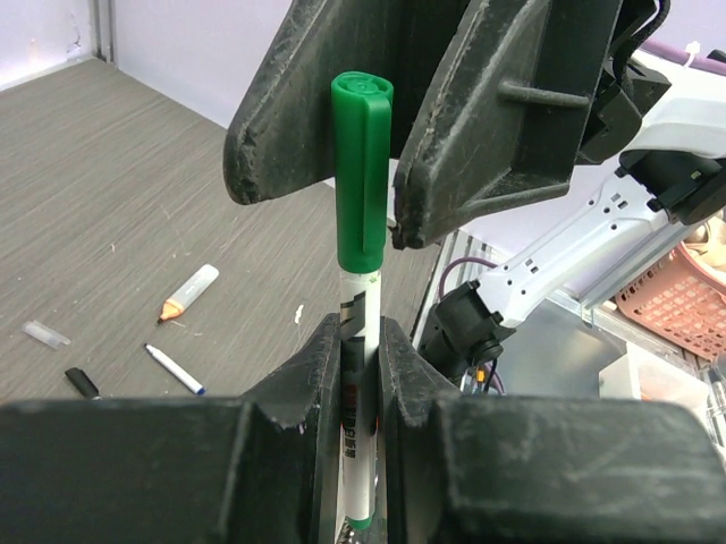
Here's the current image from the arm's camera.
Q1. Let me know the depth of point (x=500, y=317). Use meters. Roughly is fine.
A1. 0.49

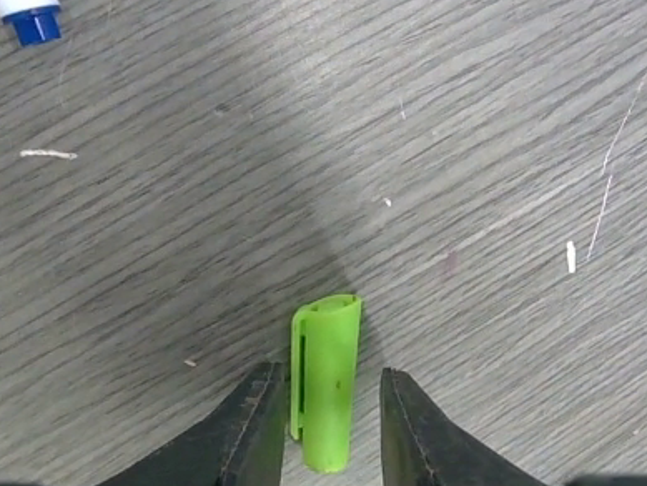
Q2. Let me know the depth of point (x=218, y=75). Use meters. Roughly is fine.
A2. 0.13

